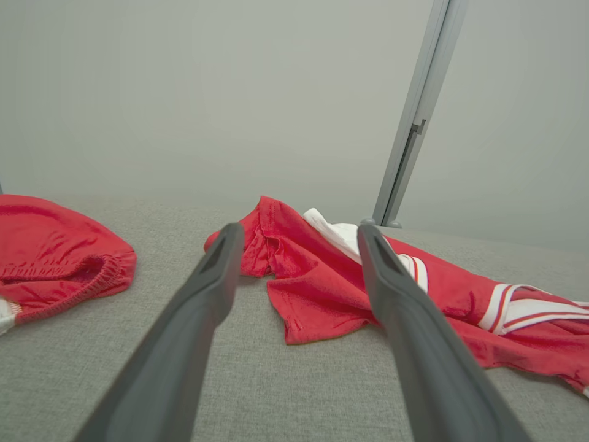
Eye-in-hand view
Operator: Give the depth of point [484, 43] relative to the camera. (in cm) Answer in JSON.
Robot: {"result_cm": 57.8}
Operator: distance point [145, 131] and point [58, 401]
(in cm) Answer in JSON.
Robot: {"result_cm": 63.4}
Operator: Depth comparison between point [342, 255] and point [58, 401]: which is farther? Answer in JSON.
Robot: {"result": "point [342, 255]"}
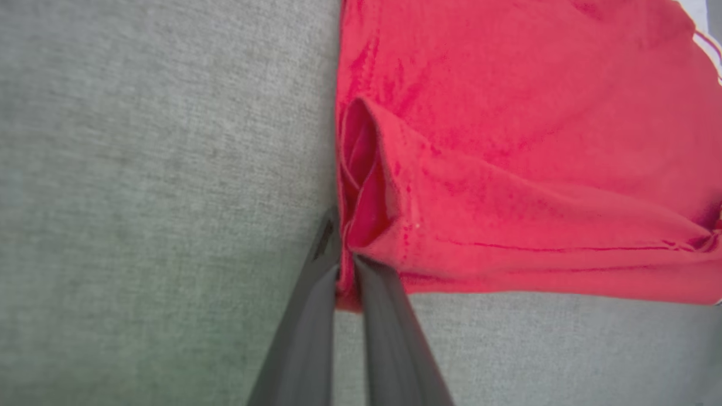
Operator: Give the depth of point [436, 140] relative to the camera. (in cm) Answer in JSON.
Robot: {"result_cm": 11.5}
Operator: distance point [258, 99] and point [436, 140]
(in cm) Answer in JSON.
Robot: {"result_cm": 6.9}
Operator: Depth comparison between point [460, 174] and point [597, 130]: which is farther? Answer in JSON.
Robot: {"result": "point [597, 130]"}
